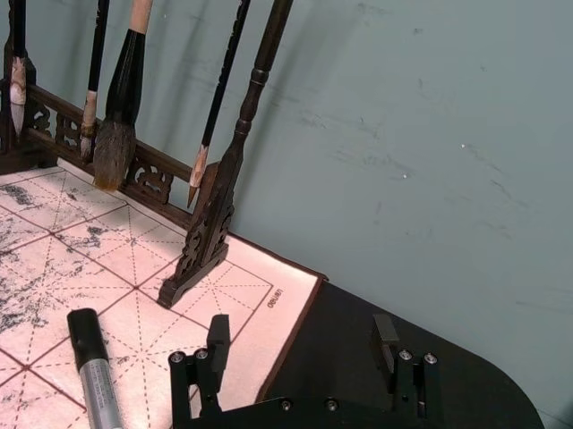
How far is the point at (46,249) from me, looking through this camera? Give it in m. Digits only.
0.319
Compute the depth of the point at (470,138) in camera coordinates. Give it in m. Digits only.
0.359
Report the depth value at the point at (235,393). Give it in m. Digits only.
0.264
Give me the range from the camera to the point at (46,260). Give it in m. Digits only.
0.309
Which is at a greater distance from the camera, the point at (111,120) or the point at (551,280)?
point at (551,280)
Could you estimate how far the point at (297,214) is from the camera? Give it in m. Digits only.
0.432
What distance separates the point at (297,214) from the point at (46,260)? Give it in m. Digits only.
0.261
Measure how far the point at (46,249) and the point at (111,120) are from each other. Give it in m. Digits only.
0.134
